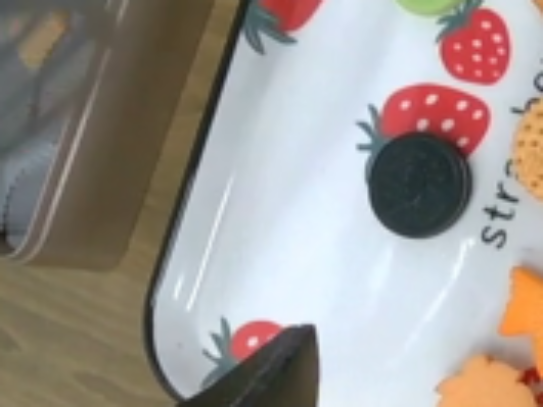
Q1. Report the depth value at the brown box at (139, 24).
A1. Approximately 419 millimetres.

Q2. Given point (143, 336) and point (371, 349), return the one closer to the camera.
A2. Point (371, 349).

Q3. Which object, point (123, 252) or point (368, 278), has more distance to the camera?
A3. Point (123, 252).

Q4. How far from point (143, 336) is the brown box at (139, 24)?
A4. Approximately 152 millimetres.

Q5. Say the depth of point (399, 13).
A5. Approximately 374 millimetres.

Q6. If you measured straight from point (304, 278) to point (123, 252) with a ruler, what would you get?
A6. Approximately 123 millimetres.

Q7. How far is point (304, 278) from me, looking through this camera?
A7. Approximately 387 millimetres.

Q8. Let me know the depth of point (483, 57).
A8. Approximately 345 millimetres.

